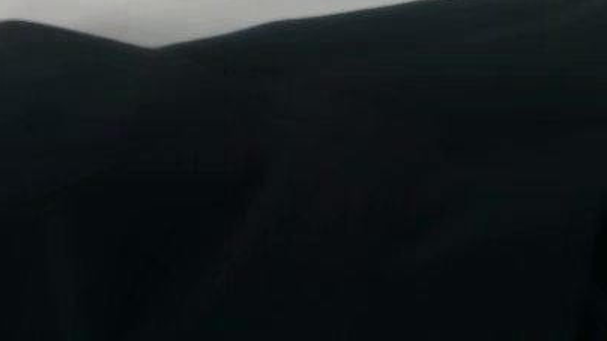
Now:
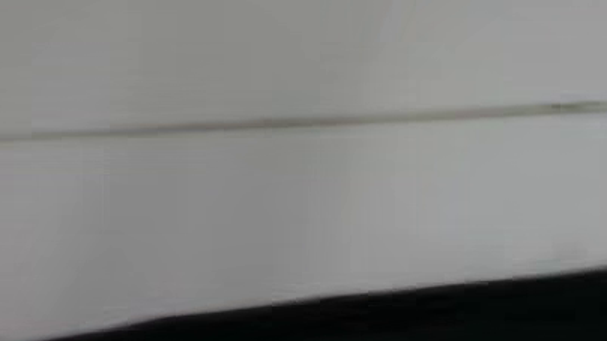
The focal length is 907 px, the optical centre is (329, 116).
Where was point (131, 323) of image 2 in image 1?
[286, 16]
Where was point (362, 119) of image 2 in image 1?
out of view
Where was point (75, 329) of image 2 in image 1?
[230, 23]
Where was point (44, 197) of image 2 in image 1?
out of view
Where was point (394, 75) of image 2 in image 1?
out of view
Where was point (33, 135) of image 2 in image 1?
out of view
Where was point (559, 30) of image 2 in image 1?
out of view
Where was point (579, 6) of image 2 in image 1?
out of view
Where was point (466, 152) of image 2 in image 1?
out of view
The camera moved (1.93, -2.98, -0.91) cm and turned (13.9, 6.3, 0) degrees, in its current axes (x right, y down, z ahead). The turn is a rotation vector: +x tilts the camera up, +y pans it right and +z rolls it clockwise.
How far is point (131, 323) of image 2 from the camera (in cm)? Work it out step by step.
Match in image 1: (286, 16)
Lens distortion: small
Without the rotation = (286, 16) rotated by (-13.9, -6.3, 0) degrees = (184, 238)
Shift in y = 238 - 323 = -85 px
Pixels from centre = 238 - 116 = 122 px
Depth = (focal length * move down - pixels from centre * move ahead) / shift = (907 * (-2.98) - 122 * (-0.91)) / (-85) = (-2702.86 - (-111.02)) / (-85) = -2591.84 / (-85) = 30.5 cm
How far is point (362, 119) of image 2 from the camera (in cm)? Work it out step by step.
Match in image 1: out of view, so can't triangulate
Depth by eye ≈ 33.5 cm
